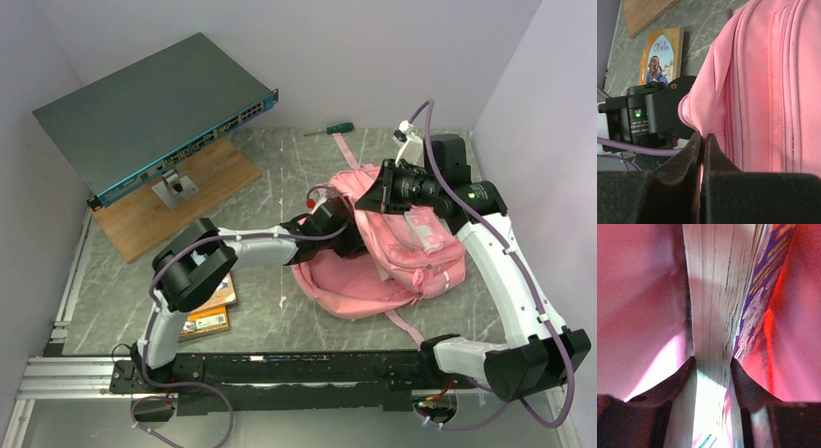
**Question:** L/R offset to the book seen at [718, 294] from the tips (mm)? A rough figure will do. Tell me briefly.
**Answer:** Around 3 millimeters to the right.

